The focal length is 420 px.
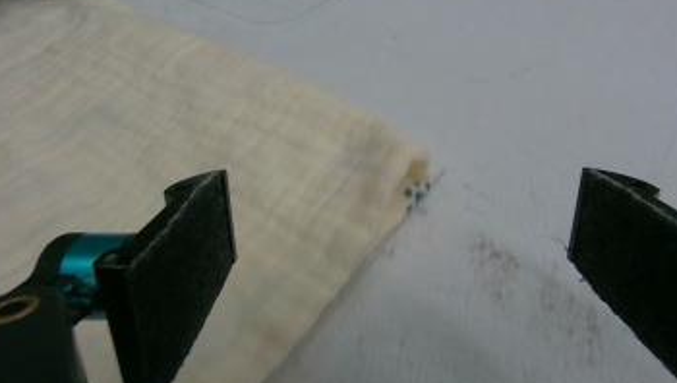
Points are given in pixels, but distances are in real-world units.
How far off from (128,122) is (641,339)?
0.686 feet

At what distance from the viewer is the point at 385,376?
0.418 feet

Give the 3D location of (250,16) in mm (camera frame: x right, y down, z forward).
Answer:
(-54, -108, 257)

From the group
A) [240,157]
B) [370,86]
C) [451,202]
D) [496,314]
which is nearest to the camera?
[496,314]

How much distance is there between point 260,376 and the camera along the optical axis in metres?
0.130

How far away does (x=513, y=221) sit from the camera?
15.8 cm

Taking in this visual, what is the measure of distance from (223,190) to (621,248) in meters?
0.086

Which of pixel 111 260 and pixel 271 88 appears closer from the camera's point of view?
pixel 111 260

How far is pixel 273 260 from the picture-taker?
15.4 cm

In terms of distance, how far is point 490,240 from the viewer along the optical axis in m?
0.153

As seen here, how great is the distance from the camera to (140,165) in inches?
7.28

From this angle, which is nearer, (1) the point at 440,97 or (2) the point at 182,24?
(1) the point at 440,97

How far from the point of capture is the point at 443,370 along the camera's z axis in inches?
5.01

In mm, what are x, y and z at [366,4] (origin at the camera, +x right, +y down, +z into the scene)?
(18, -118, 260)

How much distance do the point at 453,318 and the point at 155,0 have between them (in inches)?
10.49

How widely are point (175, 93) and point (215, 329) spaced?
128 millimetres

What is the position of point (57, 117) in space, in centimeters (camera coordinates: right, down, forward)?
(-13.6, -3.6, 20.7)

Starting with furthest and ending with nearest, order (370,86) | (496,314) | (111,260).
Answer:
(370,86) > (496,314) > (111,260)

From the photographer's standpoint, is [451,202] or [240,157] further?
[240,157]

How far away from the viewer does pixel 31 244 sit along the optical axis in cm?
16.3

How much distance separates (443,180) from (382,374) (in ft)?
0.261

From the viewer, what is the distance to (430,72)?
21.5cm

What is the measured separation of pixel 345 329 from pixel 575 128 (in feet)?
0.451
